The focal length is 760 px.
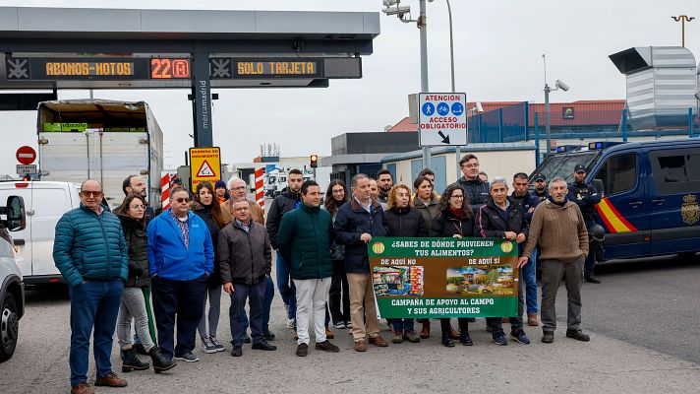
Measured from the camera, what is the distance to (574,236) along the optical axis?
828 cm

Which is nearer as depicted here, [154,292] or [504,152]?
[154,292]

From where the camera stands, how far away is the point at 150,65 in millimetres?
17328

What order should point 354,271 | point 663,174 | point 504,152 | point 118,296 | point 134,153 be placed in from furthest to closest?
point 504,152, point 134,153, point 663,174, point 354,271, point 118,296

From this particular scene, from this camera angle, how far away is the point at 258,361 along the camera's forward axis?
304 inches

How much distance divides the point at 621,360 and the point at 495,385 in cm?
158

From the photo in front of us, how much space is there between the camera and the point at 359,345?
8.07 meters

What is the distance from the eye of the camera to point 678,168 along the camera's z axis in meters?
13.4

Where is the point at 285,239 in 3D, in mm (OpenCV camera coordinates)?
(-697, 463, 8180)

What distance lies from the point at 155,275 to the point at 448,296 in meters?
3.17

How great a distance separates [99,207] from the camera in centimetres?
669

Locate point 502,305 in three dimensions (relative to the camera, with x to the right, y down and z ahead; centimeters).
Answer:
(169, 120, 835)

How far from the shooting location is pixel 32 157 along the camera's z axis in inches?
994

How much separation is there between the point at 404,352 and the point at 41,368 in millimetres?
3694

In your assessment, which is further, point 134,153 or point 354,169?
point 354,169

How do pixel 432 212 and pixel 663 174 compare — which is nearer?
pixel 432 212

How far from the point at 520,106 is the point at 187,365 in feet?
72.4

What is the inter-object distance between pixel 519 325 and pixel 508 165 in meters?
17.2

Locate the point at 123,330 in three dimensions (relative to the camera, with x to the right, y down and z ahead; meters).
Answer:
(-2.27, 1.33, 7.55)

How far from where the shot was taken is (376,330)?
27.5 feet

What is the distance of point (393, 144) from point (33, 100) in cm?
4581

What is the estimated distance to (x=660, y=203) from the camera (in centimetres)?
1325

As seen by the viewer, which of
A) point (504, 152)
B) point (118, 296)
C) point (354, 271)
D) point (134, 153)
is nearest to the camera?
point (118, 296)
